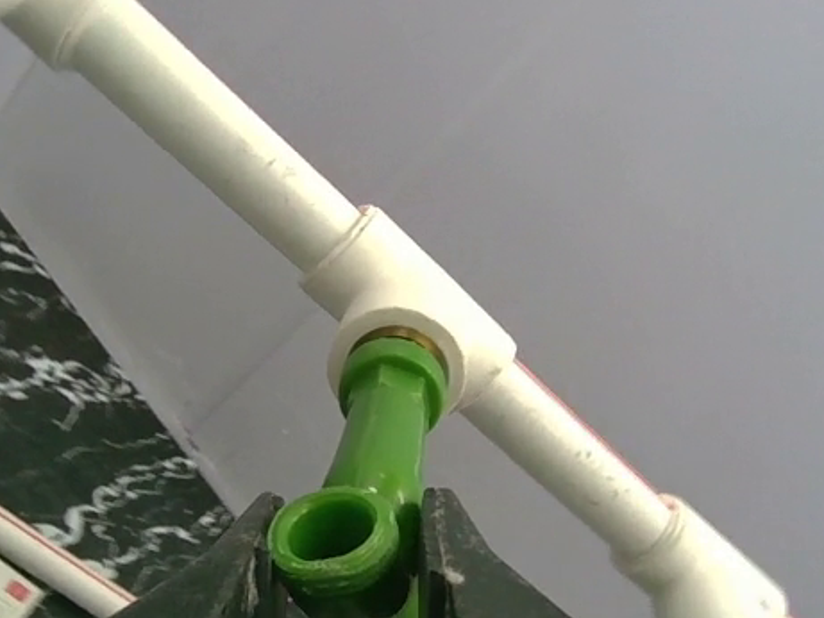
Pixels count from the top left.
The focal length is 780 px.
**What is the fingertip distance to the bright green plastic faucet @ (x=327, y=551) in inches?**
Around 1.6 inches, I'd say.

